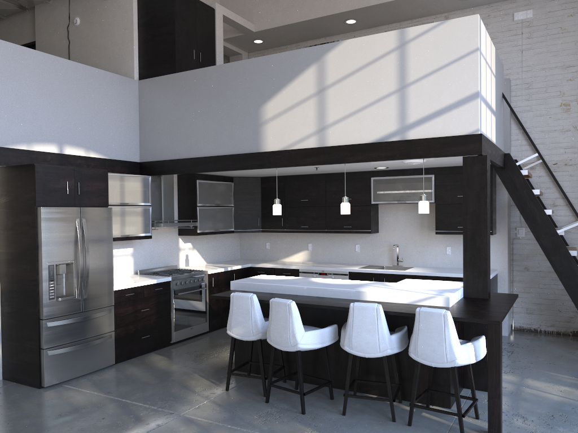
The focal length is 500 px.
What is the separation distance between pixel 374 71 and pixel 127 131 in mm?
3363

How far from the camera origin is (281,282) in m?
5.24

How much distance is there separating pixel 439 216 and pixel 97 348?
15.0 feet

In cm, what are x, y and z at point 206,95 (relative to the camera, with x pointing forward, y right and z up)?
(618, -101, 160)

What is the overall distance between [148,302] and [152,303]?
66 mm

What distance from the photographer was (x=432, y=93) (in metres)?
4.83

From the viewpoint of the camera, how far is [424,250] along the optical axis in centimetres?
723

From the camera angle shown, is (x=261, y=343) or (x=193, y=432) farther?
(x=261, y=343)

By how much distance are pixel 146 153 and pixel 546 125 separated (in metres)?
5.41

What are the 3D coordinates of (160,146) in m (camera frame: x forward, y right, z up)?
(6.58, -1.69, 1.03)

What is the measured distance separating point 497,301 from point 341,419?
173 centimetres

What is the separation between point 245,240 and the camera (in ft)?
28.8

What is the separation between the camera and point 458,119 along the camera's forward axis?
4718 mm

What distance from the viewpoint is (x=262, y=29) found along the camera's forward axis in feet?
26.2

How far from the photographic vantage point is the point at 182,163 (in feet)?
20.9

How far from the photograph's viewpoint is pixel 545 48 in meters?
6.75

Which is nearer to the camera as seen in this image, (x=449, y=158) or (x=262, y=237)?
(x=449, y=158)

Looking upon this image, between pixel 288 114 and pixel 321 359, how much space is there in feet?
8.81

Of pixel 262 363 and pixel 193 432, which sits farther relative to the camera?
pixel 262 363

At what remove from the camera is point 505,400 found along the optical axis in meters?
4.44

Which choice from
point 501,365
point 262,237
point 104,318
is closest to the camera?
point 501,365

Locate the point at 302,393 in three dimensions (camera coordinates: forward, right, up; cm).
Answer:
(418, 11, -142)

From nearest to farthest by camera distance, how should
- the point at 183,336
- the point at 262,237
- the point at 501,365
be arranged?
the point at 501,365 → the point at 183,336 → the point at 262,237
